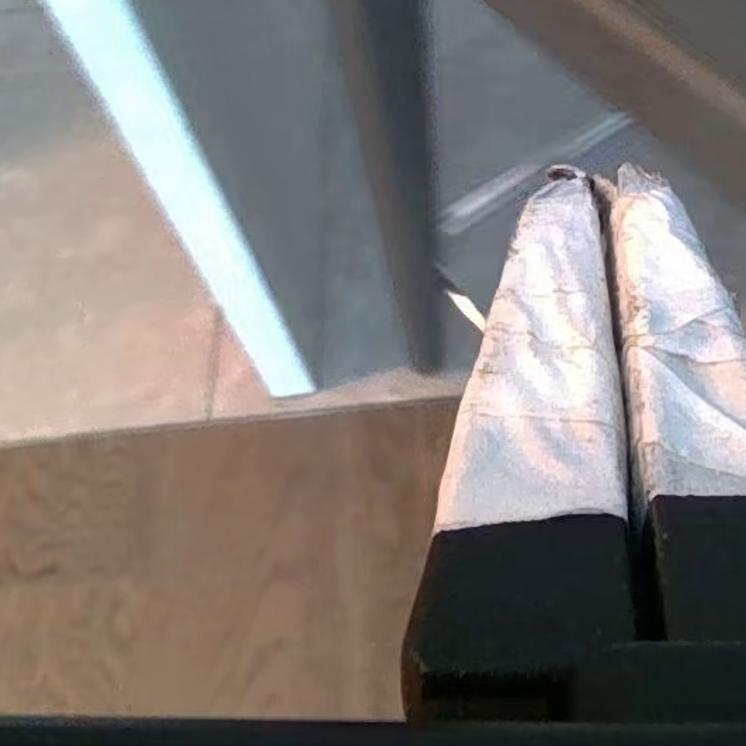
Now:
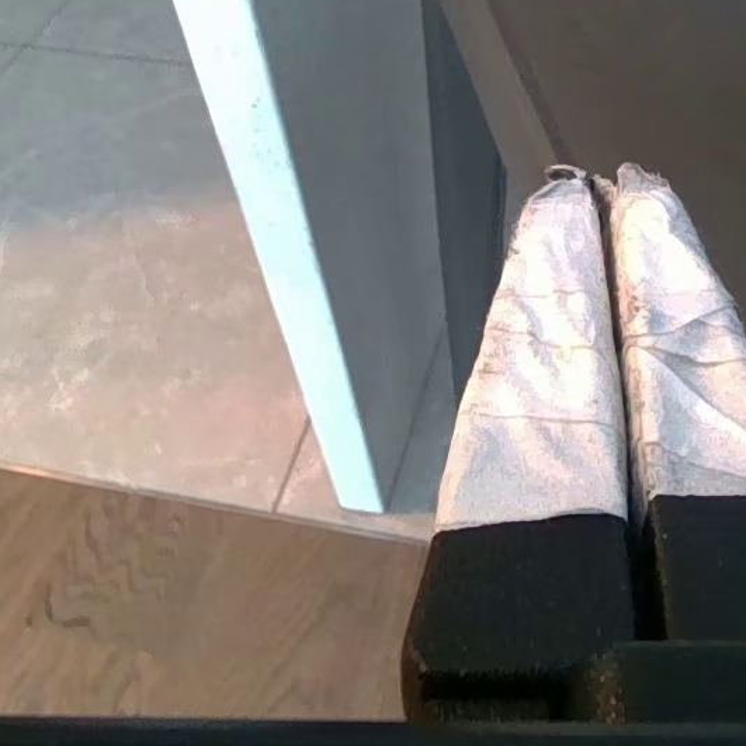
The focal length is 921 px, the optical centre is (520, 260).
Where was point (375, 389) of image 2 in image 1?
[279, 272]
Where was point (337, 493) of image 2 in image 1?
[267, 386]
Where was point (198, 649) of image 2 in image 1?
[175, 559]
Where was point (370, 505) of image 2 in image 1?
[301, 387]
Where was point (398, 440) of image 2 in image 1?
[311, 321]
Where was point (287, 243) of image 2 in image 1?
[163, 135]
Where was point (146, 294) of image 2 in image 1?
[10, 253]
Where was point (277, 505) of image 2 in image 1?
[210, 412]
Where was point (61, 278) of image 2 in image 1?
out of view
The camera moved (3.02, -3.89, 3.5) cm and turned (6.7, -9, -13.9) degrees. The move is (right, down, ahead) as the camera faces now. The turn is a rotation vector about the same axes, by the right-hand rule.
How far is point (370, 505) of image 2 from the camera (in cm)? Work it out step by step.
In image 1: (301, 387)
Lens distortion: small
Corrected for the turn = (301, 387) rotated by (-6.7, 9, 13.9) degrees = (409, 454)
Parallax in y = 454 - 505 = -51 px
Pixels from centre = 454 - 260 = 194 px
Depth = (focal length * move down - pixels from centre * move ahead) / parallax = (921 * (-3.89) - 194 * 3.5) / (-51) = (-3582.69 - 679) / (-51) = -4261.69 / (-51) = 83.6 cm
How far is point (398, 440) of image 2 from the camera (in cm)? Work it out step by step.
In image 1: (311, 321)
Lens distortion: small
Corrected for the turn = (311, 321) rotated by (-6.7, 9, 13.9) degrees = (435, 392)
Parallax in y = 392 - 440 = -48 px
Pixels from centre = 392 - 260 = 132 px
Depth = (focal length * move down - pixels from centre * move ahead) / parallax = (921 * (-3.89) - 132 * 3.5) / (-48) = (-3582.69 - 462) / (-48) = -4044.69 / (-48) = 84.3 cm
